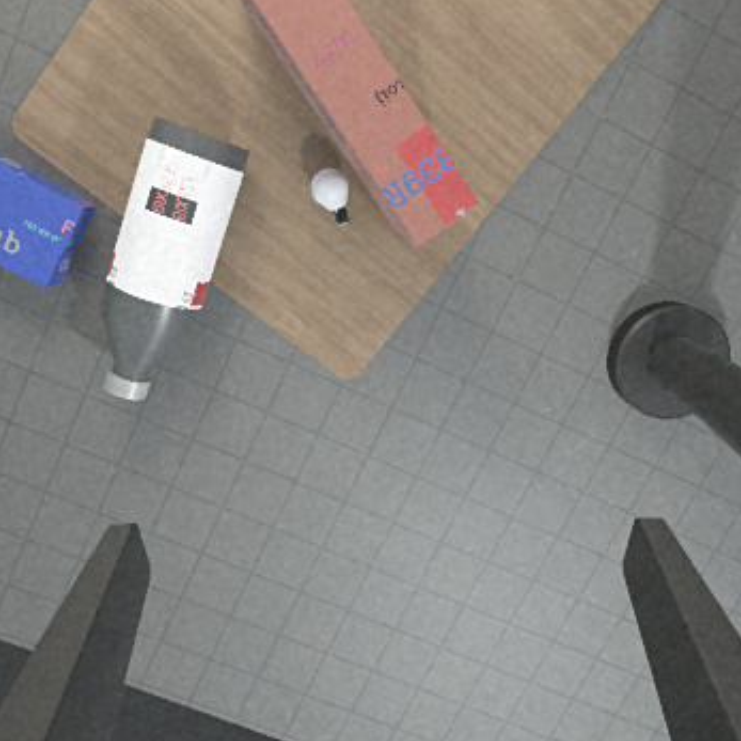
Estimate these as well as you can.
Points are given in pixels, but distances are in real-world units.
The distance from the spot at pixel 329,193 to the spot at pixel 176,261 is 0.116 m.
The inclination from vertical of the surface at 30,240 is 90°.
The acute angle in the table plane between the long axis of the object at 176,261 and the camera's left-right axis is 70°.
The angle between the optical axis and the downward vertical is 15°.
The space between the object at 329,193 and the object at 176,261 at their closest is 0.047 m.
